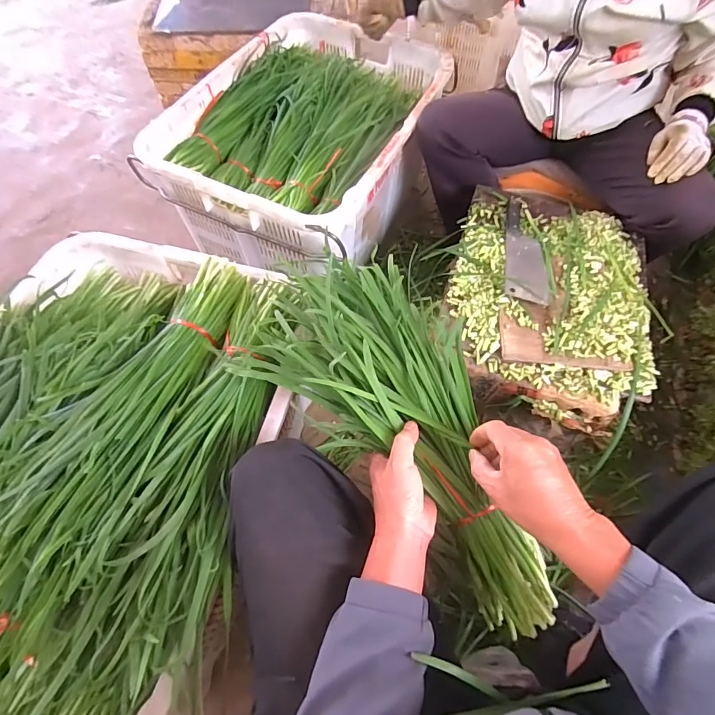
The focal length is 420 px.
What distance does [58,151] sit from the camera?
1.483 m

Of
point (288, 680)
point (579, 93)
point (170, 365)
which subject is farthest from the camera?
point (579, 93)

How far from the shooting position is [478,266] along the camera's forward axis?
81.8 cm

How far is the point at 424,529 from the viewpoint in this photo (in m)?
0.442

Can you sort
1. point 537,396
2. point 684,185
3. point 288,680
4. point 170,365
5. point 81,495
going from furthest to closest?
point 684,185
point 537,396
point 170,365
point 81,495
point 288,680

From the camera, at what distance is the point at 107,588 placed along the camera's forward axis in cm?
43.2

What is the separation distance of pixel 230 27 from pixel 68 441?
132.1cm

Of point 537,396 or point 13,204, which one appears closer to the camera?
point 537,396

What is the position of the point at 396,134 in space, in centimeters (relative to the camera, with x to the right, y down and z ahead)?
(8.2, -46.1, 87.5)

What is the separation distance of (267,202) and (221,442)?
18.72 inches

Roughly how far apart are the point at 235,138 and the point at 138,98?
102.1 cm

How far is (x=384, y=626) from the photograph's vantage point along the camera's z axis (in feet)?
1.267

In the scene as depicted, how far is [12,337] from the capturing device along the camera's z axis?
621 millimetres

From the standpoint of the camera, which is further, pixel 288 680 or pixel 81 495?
pixel 81 495

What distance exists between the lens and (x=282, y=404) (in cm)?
58.5

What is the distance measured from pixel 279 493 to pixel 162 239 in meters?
1.058

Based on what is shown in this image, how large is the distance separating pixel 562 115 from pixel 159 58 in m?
1.213

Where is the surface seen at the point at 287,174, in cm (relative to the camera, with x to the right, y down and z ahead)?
(-15.1, -39.8, 91.9)

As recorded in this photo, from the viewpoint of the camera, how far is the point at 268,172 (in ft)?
3.034

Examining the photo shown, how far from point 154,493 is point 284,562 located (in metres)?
0.179

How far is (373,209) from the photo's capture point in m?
0.953

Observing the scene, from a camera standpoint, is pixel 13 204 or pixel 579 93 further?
pixel 13 204

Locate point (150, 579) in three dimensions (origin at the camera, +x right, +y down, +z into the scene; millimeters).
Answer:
(-210, 225, 429)
